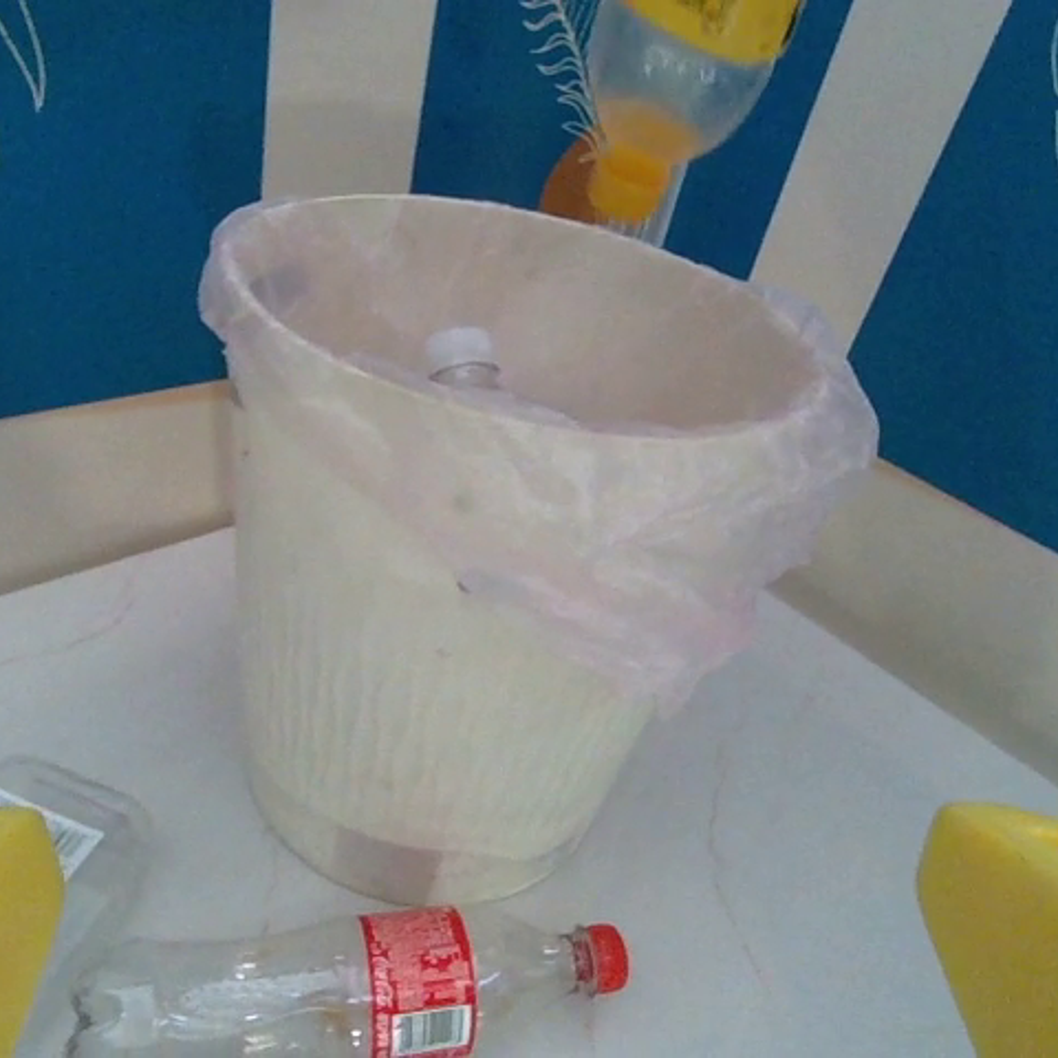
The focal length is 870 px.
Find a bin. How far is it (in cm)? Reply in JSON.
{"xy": [430, 662], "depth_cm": 33.3}
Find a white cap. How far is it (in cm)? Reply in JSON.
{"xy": [459, 355], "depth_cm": 38.6}
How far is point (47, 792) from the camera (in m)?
0.41
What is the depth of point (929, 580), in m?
0.72
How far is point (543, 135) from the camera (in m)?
0.70
